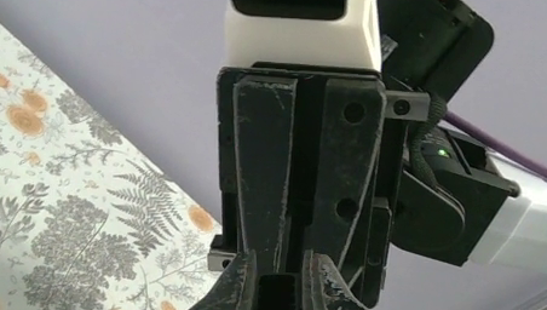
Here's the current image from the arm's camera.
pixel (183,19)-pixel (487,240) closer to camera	pixel (487,240)
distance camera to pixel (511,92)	621mm
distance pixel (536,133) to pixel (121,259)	510mm
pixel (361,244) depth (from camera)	202mm
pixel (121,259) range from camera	525mm
